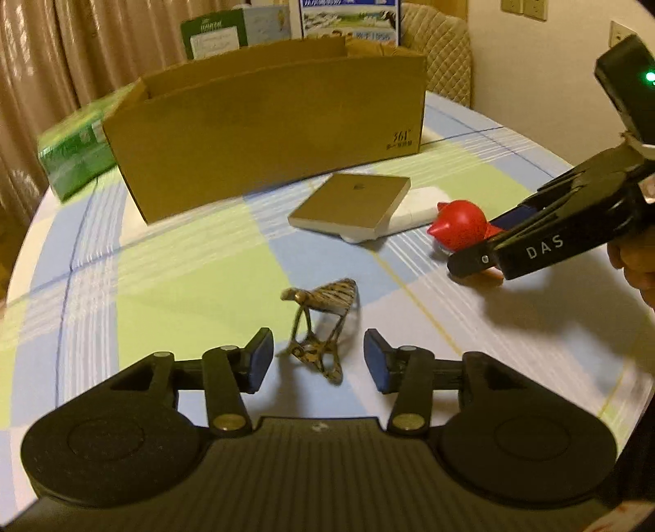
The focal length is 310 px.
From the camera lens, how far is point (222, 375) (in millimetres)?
83

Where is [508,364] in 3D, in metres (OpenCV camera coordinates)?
(0.123, 0.068, 0.165)

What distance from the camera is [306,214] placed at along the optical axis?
26.7 cm

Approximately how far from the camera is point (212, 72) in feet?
1.219

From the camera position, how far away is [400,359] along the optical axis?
0.104 meters

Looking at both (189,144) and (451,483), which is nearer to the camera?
(451,483)

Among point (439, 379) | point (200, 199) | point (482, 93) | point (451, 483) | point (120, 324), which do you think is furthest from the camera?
point (482, 93)

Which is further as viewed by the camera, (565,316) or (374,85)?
(374,85)

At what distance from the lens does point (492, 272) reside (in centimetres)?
21.7

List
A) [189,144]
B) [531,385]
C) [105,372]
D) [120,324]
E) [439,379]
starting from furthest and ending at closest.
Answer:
[189,144] > [120,324] > [105,372] > [439,379] > [531,385]

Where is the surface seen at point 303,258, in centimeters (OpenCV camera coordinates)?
(-1.4, -0.2, 24.6)

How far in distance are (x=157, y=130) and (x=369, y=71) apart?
20.8 centimetres

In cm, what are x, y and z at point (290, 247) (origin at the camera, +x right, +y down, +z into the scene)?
(-2.5, -1.1, 25.6)

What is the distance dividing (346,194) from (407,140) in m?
0.128

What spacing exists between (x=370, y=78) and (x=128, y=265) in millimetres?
300

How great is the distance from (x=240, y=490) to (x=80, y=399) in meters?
0.050

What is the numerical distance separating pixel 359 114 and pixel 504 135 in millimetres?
288

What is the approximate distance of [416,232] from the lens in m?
0.257

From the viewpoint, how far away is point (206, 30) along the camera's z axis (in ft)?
1.258

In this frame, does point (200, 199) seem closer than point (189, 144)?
No

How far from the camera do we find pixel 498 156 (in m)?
0.351

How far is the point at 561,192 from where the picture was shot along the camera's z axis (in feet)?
0.540

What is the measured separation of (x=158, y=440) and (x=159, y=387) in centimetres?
2.6
